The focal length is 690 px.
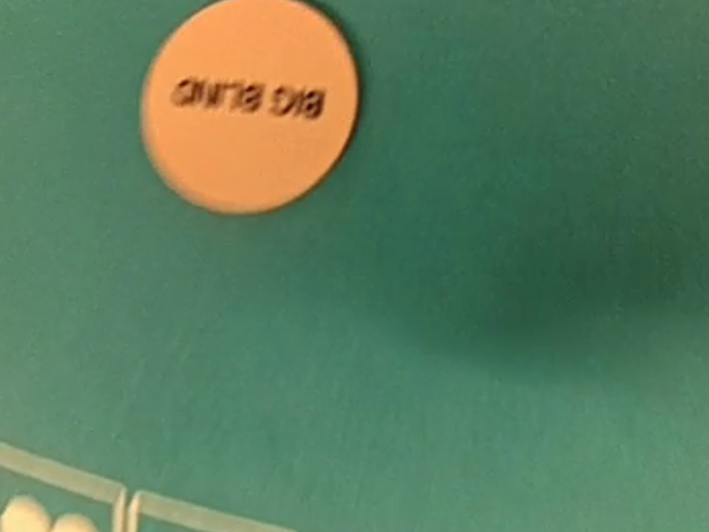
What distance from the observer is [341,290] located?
152 mm

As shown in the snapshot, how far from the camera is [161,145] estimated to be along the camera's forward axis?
154 mm

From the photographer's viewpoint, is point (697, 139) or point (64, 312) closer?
point (697, 139)

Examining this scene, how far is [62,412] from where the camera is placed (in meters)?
0.162

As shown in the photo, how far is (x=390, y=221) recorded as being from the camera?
0.150m

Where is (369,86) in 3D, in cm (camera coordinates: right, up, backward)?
(0.3, 4.0, -15.0)

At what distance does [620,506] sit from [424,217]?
8.1cm

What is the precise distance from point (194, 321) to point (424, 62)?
0.255 feet

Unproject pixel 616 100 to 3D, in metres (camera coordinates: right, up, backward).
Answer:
(0.057, 0.037, -0.143)

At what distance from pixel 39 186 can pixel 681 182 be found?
6.02 inches

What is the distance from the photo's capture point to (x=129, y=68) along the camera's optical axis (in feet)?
0.515

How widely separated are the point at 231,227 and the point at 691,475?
0.121 m

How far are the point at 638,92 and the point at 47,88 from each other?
0.142m

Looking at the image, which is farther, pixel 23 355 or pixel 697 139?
pixel 23 355

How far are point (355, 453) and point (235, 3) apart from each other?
0.348 feet

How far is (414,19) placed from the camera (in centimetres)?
14.8

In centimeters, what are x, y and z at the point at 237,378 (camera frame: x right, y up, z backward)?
(-2.7, -2.5, -15.6)

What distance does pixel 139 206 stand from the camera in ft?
0.516

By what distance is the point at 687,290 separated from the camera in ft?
0.466

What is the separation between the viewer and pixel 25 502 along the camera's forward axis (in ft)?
0.540
